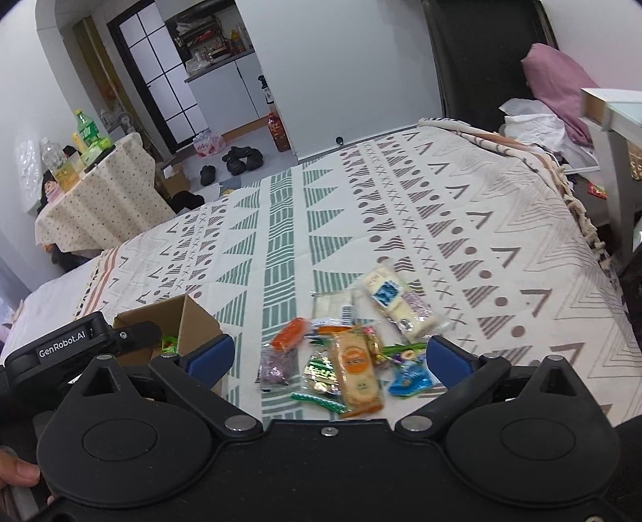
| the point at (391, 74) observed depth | 133.4 cm |
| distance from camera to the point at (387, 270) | 37.0 cm |
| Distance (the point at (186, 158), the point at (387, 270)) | 295.2 cm |
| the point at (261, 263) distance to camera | 50.2 cm |
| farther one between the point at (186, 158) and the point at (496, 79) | the point at (186, 158) |
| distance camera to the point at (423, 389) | 27.6 cm |
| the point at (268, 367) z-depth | 33.2 cm |
